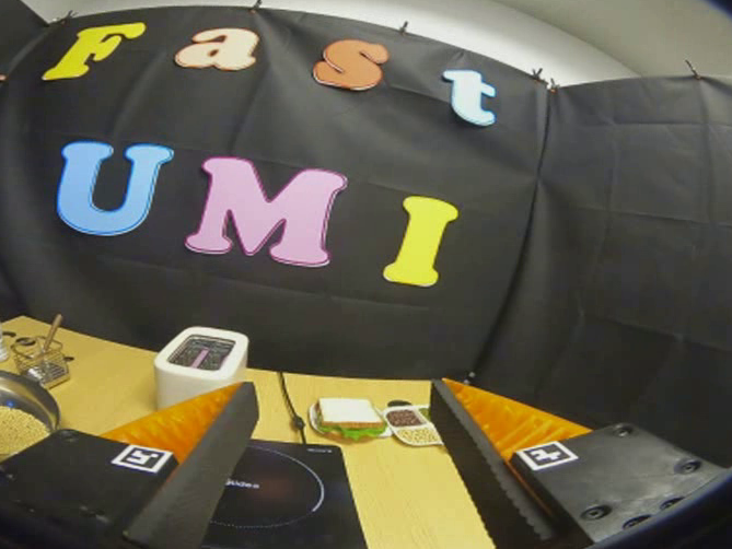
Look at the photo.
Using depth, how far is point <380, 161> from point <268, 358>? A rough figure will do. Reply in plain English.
approx 619 mm
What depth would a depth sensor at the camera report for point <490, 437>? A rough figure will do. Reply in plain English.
Roughly 90 mm.
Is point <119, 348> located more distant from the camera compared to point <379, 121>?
No
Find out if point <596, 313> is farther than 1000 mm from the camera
No
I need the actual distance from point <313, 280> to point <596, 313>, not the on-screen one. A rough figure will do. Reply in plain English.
About 733 mm, straight-line.
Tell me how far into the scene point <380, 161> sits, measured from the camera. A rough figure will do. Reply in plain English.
764 mm, roughly.
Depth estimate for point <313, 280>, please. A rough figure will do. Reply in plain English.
About 778 mm from the camera.
